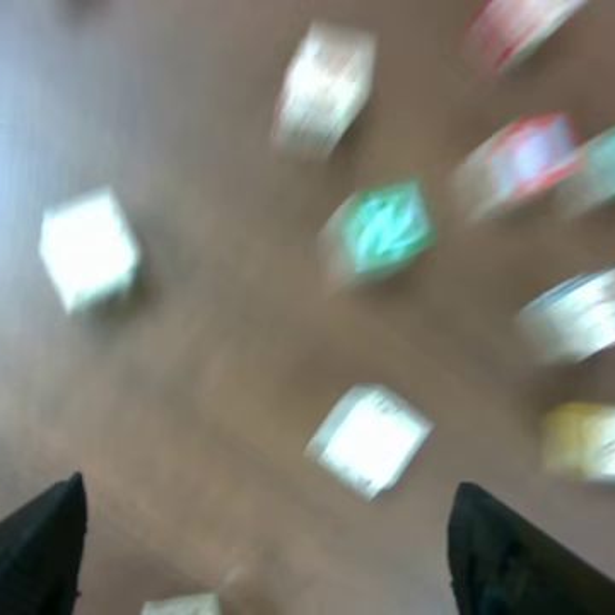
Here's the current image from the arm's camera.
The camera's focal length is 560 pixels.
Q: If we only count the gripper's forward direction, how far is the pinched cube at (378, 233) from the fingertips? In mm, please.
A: 156 millimeters
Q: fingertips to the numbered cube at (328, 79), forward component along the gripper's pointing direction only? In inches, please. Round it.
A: 7 inches
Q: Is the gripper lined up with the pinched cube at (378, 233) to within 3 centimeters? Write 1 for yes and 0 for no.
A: 0
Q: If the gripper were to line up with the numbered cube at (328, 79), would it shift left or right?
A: Right
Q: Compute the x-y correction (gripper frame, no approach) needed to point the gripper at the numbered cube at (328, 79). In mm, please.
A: Right 25 millimeters, up 61 millimeters
